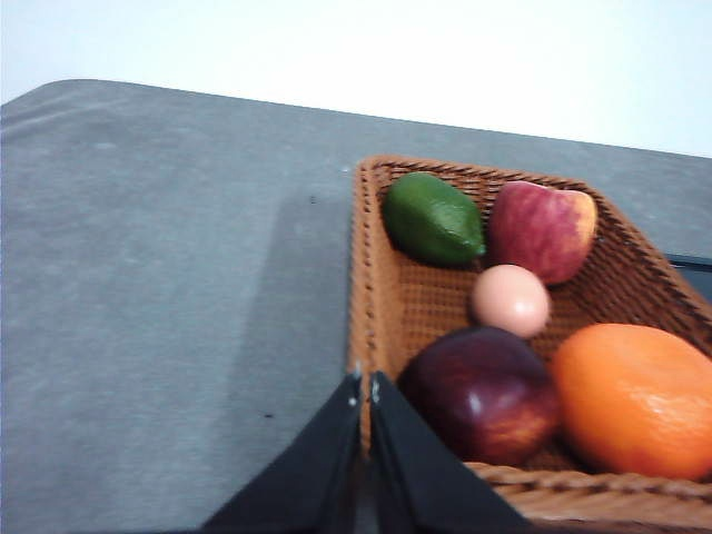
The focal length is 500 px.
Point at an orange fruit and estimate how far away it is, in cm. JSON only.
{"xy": [636, 398], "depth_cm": 20.7}
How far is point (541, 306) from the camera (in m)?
0.291
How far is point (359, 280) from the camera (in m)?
0.253
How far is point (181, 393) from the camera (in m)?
0.261
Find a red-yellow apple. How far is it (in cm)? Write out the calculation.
Position in the image: (542, 230)
Endpoints: (489, 215), (591, 247)
Span in pixels = √((591 − 489)² + (247 − 215)²) = 107 px
Physical span ≈ 7.1 cm
Depth = focal length × physical span ÷ span in pixels = 500 × 7.1 ÷ 107 = 33.2 cm
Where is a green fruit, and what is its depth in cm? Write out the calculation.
Position in the image: (434, 218)
Endpoints: (385, 195), (485, 252)
Span in pixels = √((485 − 385)² + (252 − 195)²) = 115 px
Physical span ≈ 8.3 cm
Depth = focal length × physical span ÷ span in pixels = 500 × 8.3 ÷ 115 = 36.1 cm
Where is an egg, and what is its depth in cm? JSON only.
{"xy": [511, 302], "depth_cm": 28.9}
